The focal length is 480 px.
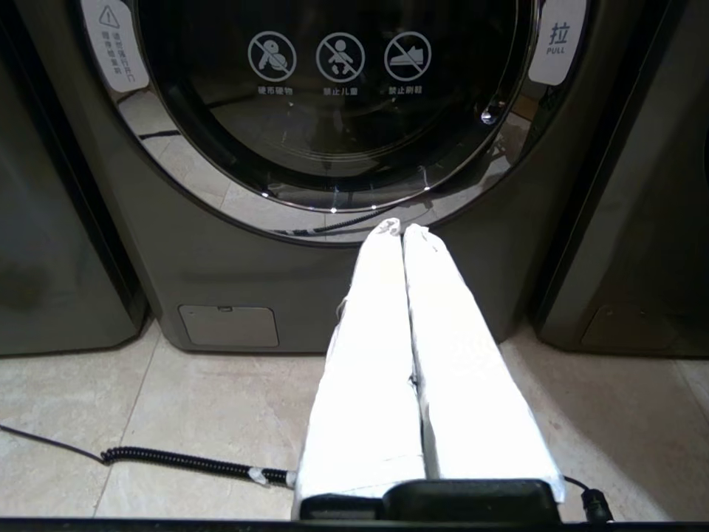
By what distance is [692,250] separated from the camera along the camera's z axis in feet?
2.31

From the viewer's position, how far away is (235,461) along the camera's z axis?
2.511ft

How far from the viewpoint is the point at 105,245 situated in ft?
2.52

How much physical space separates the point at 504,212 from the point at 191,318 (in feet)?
1.74

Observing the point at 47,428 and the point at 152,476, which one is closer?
the point at 152,476

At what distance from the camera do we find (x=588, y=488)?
2.417 feet

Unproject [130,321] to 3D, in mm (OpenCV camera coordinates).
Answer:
(-405, 99, 876)

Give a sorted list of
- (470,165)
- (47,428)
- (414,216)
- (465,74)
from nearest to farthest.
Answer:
(465,74) → (470,165) → (414,216) → (47,428)

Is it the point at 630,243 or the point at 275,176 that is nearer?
the point at 275,176

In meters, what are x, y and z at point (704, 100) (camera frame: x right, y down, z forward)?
(0.401, -0.190, 0.550)

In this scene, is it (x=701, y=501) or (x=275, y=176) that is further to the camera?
(x=701, y=501)

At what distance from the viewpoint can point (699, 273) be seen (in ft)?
2.41

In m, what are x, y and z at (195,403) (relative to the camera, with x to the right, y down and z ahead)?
(-0.275, 0.238, 0.836)

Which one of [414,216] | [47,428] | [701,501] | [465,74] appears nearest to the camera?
[465,74]

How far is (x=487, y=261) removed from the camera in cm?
74.7

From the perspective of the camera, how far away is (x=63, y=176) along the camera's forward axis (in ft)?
2.17

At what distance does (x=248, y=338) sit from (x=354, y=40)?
1.748 ft

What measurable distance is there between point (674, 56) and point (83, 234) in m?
0.81

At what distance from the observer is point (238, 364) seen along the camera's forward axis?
0.89 m

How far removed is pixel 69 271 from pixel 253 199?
35.1 centimetres

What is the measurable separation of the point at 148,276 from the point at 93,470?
316 mm

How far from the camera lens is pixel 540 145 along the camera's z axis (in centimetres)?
60.8

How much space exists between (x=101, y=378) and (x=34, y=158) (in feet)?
1.37
